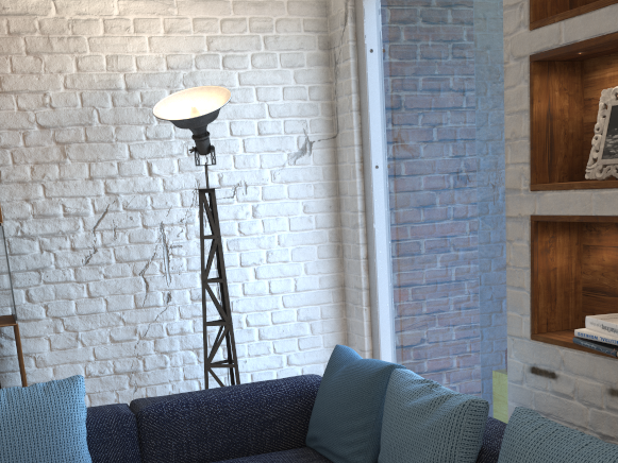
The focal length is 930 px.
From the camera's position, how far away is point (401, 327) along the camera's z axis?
433 cm

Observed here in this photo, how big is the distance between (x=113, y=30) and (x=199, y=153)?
2.27 ft

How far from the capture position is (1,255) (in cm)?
415

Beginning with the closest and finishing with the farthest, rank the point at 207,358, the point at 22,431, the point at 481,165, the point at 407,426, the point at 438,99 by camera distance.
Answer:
1. the point at 407,426
2. the point at 22,431
3. the point at 481,165
4. the point at 438,99
5. the point at 207,358

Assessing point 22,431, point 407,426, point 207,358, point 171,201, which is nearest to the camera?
point 407,426

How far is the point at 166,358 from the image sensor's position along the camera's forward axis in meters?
4.40

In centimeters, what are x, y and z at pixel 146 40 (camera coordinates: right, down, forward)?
(-71, -81, 436)

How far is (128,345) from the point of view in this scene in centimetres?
434

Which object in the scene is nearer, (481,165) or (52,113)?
(481,165)

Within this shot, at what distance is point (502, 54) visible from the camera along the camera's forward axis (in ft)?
11.2

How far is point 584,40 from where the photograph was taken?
2545 millimetres

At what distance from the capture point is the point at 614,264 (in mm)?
2708

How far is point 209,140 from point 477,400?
76.6 inches

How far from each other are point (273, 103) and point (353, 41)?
459 millimetres

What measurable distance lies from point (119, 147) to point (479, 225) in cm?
169

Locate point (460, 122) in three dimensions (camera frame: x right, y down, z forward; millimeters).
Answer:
(581, -406, 3722)

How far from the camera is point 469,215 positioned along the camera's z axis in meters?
3.68

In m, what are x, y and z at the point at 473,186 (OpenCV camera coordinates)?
(0.63, -0.17, 3.64)

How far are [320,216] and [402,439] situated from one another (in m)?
2.04

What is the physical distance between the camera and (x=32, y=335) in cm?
420

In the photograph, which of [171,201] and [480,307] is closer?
[480,307]

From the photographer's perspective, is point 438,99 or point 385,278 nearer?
point 438,99

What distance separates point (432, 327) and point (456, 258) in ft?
1.27
